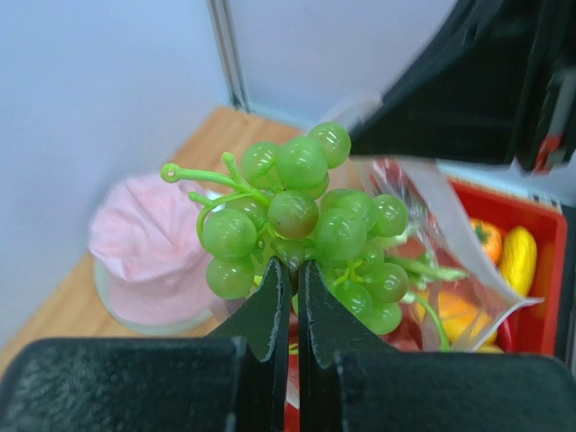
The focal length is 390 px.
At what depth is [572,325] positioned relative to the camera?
0.542 metres

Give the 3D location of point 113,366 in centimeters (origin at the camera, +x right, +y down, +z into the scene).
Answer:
(-1.4, 1.2, 3.2)

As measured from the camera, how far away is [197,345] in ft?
0.109

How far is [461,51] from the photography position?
159 millimetres

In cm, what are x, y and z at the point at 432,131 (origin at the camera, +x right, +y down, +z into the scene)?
(7.2, -4.2, 19.3)

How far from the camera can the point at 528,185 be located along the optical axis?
2.356 feet

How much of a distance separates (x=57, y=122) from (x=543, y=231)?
2.342 ft

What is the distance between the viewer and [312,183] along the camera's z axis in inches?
6.18

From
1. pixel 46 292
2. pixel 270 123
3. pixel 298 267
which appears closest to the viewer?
pixel 298 267

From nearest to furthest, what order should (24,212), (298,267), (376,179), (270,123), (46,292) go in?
(298,267)
(376,179)
(24,212)
(46,292)
(270,123)

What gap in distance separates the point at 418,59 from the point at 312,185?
0.091m

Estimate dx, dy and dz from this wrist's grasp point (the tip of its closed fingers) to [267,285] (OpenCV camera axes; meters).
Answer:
(-0.009, 0.000, -0.037)

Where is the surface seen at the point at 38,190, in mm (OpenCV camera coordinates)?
(-350, -36, 551)

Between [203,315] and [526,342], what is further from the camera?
[203,315]

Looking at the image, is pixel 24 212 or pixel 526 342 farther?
pixel 24 212

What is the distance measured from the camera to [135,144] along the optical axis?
69.0 cm

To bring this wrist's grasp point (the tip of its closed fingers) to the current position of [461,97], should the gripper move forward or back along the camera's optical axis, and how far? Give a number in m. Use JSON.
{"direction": "forward", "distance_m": 0.027}

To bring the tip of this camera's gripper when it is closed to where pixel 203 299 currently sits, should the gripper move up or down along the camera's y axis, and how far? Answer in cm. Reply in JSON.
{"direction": "down", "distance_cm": 10.1}

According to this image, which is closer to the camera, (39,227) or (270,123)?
(39,227)

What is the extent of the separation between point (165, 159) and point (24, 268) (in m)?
0.311

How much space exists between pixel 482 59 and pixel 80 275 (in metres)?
0.666

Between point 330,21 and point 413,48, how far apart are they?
14.8 cm

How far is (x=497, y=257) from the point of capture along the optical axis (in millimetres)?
551

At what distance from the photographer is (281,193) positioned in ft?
0.505

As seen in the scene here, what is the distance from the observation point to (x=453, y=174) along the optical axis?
0.742 meters

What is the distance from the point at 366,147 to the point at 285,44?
2.024 feet

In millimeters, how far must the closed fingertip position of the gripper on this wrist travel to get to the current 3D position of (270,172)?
42
